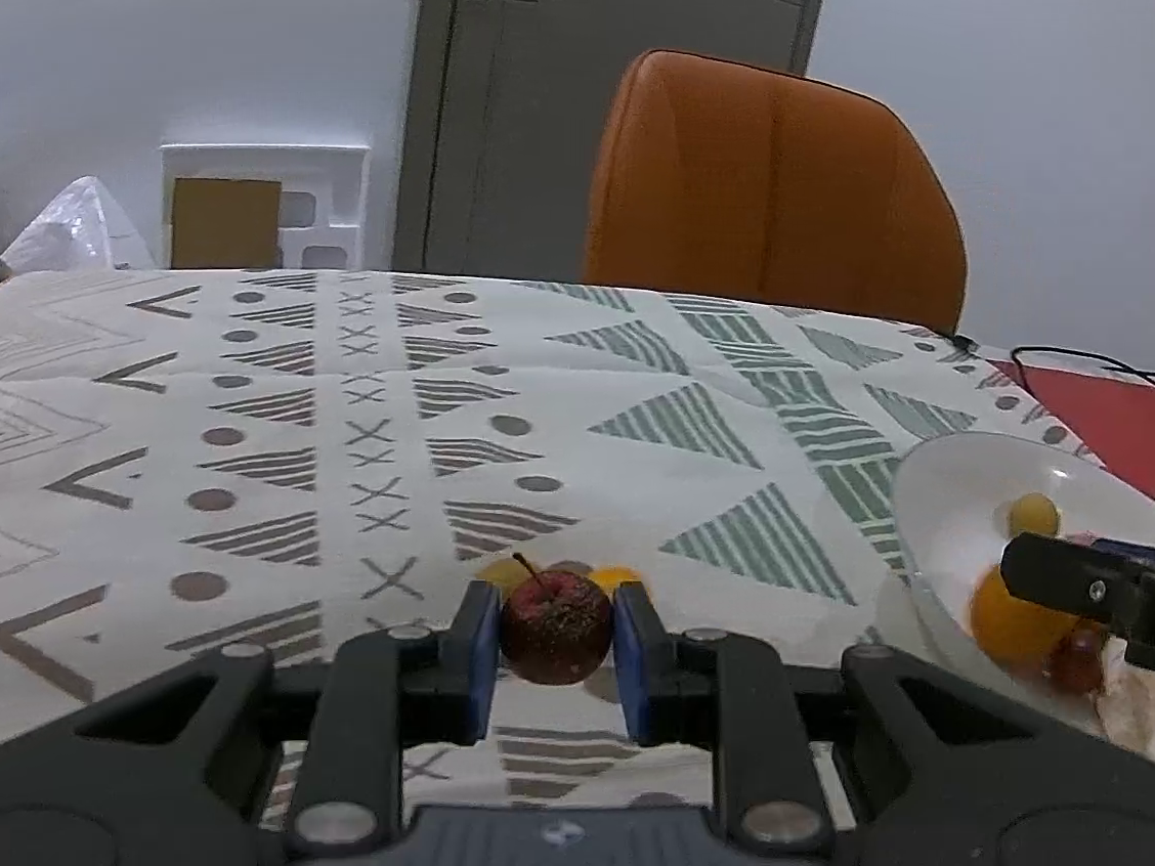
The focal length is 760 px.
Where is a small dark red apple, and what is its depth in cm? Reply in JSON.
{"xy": [558, 615], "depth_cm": 13.3}
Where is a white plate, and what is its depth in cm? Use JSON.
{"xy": [956, 486], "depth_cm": 31.6}
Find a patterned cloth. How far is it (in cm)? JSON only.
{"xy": [97, 481], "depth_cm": 25.8}
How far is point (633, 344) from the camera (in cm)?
42.8
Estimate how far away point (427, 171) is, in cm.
159.7
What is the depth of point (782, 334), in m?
0.49
